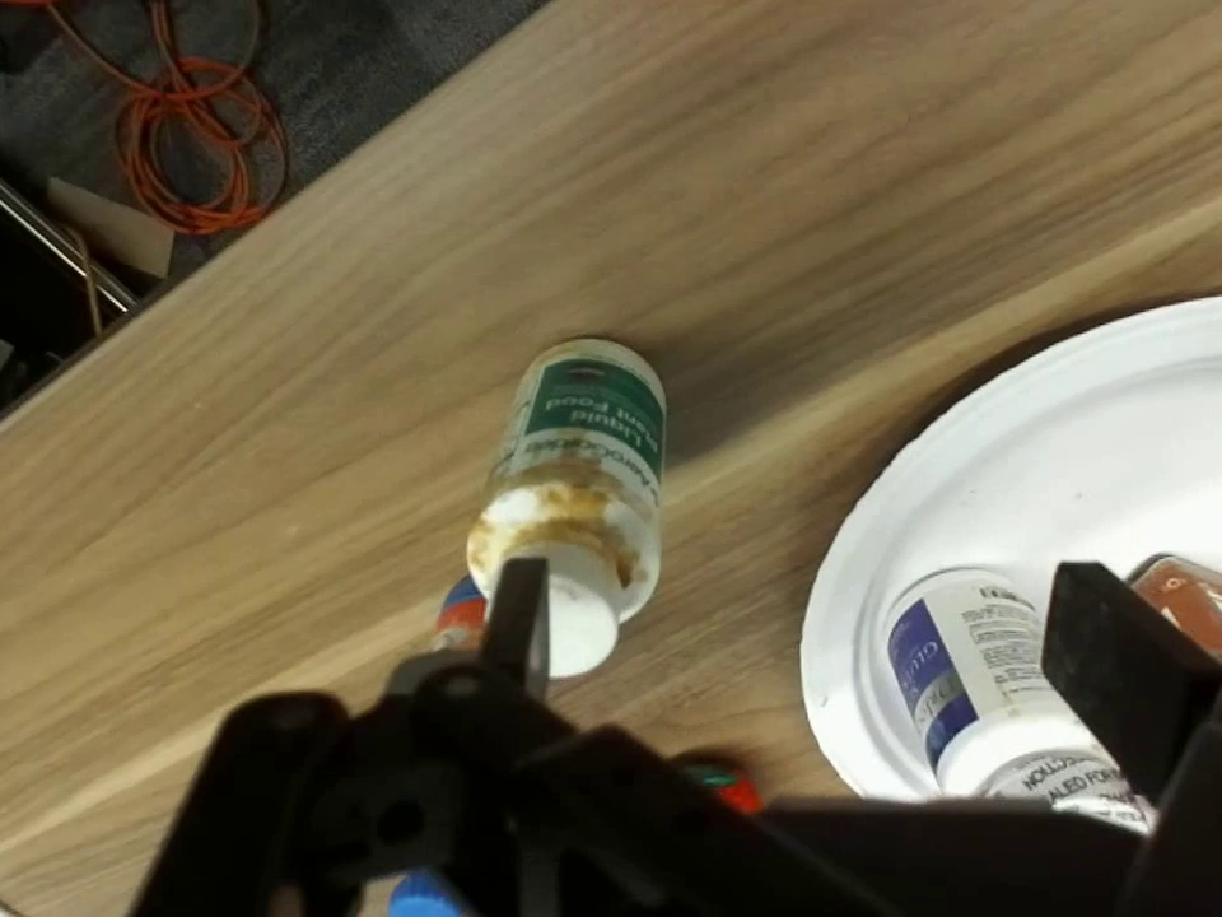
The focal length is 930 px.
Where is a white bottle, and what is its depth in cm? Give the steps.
Pixel: (573, 488)
Edges: (489, 478), (658, 534)
Span in the image = √((658 - 489)² + (534 - 478)²) = 178 px
Actual span ≈ 3.8 cm
Depth = focal length · actual span / span in the image = 930 · 3.8 / 178 = 19.9 cm
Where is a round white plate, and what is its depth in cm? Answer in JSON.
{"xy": [1212, 434], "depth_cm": 25.9}
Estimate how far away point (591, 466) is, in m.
0.198
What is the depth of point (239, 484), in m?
0.285
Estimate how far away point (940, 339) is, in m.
0.250
